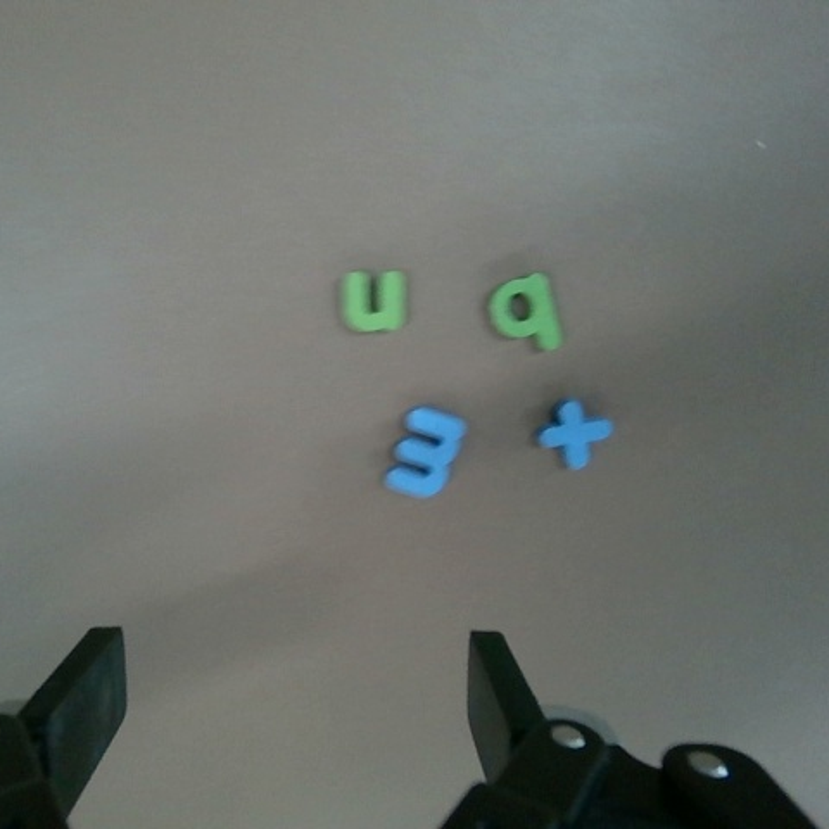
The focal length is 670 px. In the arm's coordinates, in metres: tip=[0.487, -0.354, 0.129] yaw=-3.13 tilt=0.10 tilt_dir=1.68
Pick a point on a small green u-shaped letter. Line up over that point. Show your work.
Small green u-shaped letter: at (372, 306)
Spot straight below the gripper: (310, 504)
Error right in the image: about 0.028 m
Error up in the image: about 0.086 m
Image right, in the arm's axes = (cos(yaw), sin(yaw)) = (cos(-3.13), sin(-3.13)) = (-1.000, -0.012)
Image up, in the arm's axes = (-sin(yaw), cos(yaw)) = (0.012, -1.000)
Move = error right * image right + error up * image up = 0.028 * (-1.000, -0.012) + 0.086 * (0.012, -1.000) = (-0.027, -0.086) m
New position = tip + move = (0.487, -0.354) + (-0.027, -0.086) = (0.460, -0.440) m
Distance to move = sqrt((-0.027)^2 + (-0.086)^2) = 0.090 m
Lined up to begin with (within 0.02 m)? 0.090 >= 0.02, so no
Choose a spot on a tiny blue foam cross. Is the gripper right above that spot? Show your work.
Tiny blue foam cross: at (575, 430)
Spot straight below the gripper: (310, 504)
Error right in the image: about 0.113 m
Error up in the image: about 0.033 m
Image right, in the arm's axes = (cos(yaw), sin(yaw)) = (cos(-3.13), sin(-3.13)) = (-1.000, -0.012)
Image up, in the arm's axes = (-sin(yaw), cos(yaw)) = (0.012, -1.000)
Move = error right * image right + error up * image up = 0.113 * (-1.000, -0.012) + 0.033 * (0.012, -1.000) = (-0.113, -0.034) m
New position = tip + move = (0.487, -0.354) + (-0.113, -0.034) = (0.374, -0.388) m
Distance to move = sqrt((-0.113)^2 + (-0.034)^2) = 0.118 m
Lined up (within 0.02 m)? 0.118 >= 0.02, so no
